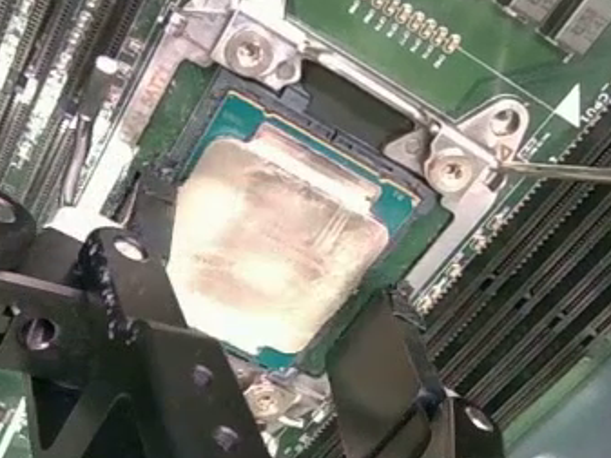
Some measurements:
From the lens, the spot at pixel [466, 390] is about 18.1 cm away.
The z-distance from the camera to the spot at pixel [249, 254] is 15.0 cm.
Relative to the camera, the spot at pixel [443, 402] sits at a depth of 12.4 cm.
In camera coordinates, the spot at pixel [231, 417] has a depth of 8.1 cm.
